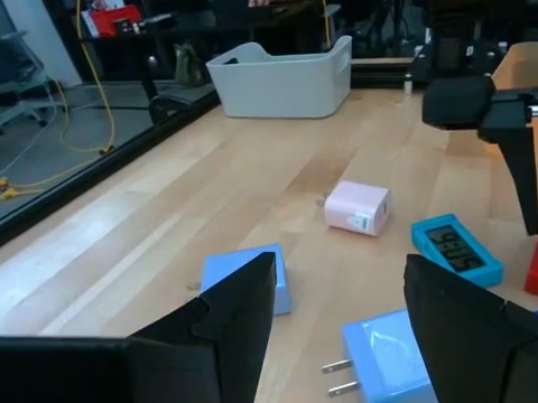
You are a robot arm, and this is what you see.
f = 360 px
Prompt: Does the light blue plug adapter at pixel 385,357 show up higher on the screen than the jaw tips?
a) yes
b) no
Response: b

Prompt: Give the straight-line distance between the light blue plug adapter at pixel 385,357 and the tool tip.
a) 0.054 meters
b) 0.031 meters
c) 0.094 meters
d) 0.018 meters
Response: c

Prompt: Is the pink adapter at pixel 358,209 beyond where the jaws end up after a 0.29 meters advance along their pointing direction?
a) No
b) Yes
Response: a

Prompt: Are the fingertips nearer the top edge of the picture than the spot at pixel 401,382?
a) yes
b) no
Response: a

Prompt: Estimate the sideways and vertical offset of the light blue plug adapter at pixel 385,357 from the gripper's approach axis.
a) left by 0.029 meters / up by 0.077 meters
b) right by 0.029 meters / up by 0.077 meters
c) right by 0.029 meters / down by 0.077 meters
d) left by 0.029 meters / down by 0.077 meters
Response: c

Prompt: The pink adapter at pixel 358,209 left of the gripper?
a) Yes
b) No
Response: b

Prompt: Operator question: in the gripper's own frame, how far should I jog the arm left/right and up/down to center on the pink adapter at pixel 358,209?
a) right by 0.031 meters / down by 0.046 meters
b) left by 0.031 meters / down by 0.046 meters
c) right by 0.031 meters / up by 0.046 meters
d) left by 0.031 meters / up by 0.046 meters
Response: a

